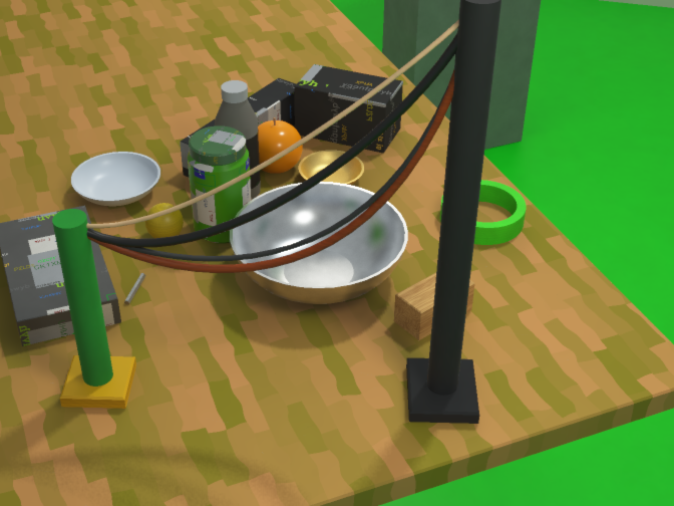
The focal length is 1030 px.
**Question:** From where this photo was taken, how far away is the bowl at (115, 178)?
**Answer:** 126.6 centimetres

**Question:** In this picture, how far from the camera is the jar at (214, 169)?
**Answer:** 110.4 centimetres

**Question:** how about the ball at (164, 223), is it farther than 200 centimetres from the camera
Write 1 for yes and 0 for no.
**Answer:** 0

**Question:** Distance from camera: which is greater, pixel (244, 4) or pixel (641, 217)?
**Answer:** Pixel (641, 217)

